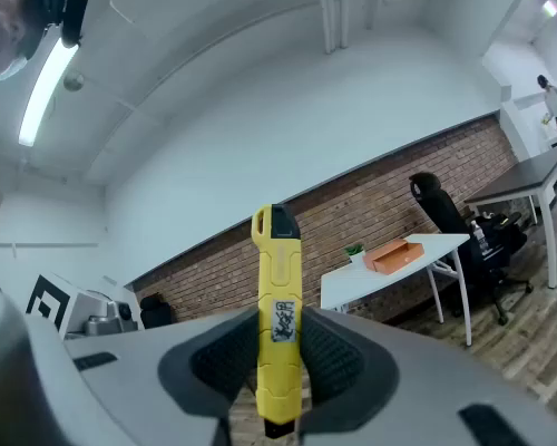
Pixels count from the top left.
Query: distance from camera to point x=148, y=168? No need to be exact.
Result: 6ft
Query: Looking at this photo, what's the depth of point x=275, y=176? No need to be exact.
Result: 5ft
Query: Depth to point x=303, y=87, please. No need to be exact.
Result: 5ft
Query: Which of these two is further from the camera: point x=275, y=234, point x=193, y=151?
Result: point x=193, y=151
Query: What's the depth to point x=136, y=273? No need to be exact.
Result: 6ft
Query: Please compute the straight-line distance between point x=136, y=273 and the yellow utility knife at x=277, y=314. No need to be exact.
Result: 9ft
